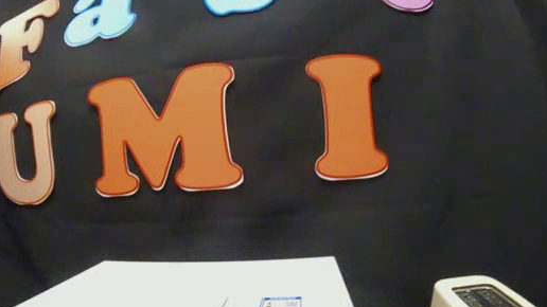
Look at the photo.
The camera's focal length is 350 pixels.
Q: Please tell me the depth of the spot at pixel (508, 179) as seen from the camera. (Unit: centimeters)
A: 65.6
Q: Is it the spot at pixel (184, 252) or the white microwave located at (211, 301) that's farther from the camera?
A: spot at pixel (184, 252)
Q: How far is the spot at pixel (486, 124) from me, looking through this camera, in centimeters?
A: 67.2
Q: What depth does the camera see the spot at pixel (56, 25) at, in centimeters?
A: 74.3
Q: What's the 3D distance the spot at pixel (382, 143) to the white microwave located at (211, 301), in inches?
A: 19.6
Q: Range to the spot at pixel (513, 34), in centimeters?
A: 68.8
